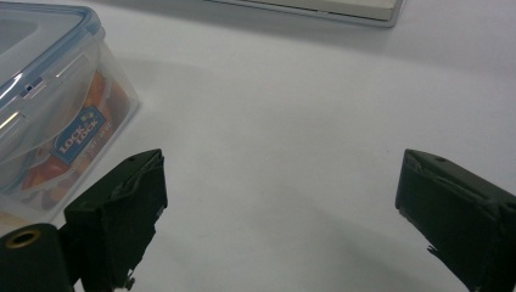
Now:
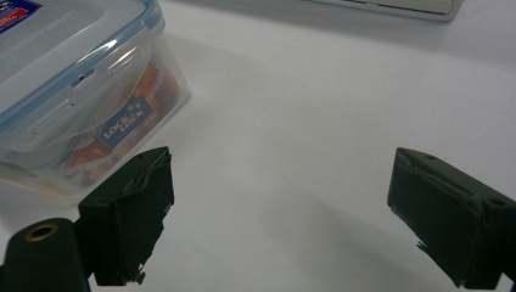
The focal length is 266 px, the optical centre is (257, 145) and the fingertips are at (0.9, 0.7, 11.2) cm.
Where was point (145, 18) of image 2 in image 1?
[85, 26]
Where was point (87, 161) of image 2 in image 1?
[45, 179]
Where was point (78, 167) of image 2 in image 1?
[36, 187]
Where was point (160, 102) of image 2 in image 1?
[112, 111]
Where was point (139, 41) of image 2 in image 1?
[84, 48]
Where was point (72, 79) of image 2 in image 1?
[19, 90]
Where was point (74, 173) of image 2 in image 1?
[33, 195]
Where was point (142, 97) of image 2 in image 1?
[95, 107]
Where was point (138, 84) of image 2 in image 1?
[88, 93]
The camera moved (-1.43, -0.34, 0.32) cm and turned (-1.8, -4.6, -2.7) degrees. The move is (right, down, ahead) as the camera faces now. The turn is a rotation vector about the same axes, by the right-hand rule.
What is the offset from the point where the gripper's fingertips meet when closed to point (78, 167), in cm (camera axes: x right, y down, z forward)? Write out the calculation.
In image 1: (36, 187)
Lens distortion: small
With the camera's turn undone = (36, 187) rotated by (1.8, 4.6, 2.7) degrees = (69, 167)
Disparity in x = 69 - 78 = -9 px, too small to triangulate
Depth ≈ 15.3 cm
Right of the camera = (x - centre x) * depth / focal length = (78 - 257) * 15.3 / 266 = -10.3 cm
Down from the camera = (y - centre y) * depth / focal length = (167 - 145) * 15.3 / 266 = 1.3 cm
Offset = (right, down, depth) - fingertips = (-10.3, 1.3, 15.3) - (0.9, 0.7, 11.2) = (-11.2, 0.6, 4.1) cm
Would the fingertips close on that exact spot? no
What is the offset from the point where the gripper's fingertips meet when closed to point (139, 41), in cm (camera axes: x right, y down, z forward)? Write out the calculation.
In image 1: (84, 48)
Lens distortion: small
With the camera's turn undone = (84, 48) rotated by (1.8, 4.6, 2.7) degrees = (116, 36)
Disparity in x = 116 - 139 = -23 px
Pixels from centre = 116 - 257 = -141 px
Depth = (focal length * move right - pixels from centre * move ahead) / disparity = (266 * (-1.43) - (-141) * 0.32) / (-23) = (-380.38 - (-45.12)) / (-23) = -335.26 / (-23) = 14.6 cm
Right of the camera ≈ -6.6 cm
Down from the camera ≈ -5.8 cm
Offset = (right, down, depth) - fingertips = (-6.6, -5.8, 14.6) - (0.9, 0.7, 11.2) = (-7.5, -6.5, 3.4) cm
Would the fingertips close on that exact spot? no
